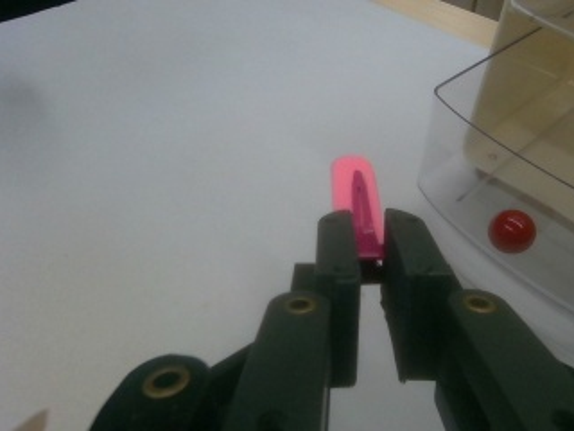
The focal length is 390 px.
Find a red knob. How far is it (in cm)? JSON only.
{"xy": [512, 232], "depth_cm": 14.7}
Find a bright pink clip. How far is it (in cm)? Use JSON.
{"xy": [356, 191], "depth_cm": 12.9}
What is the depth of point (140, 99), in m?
0.308
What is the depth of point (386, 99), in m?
0.301
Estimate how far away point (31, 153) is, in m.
0.272
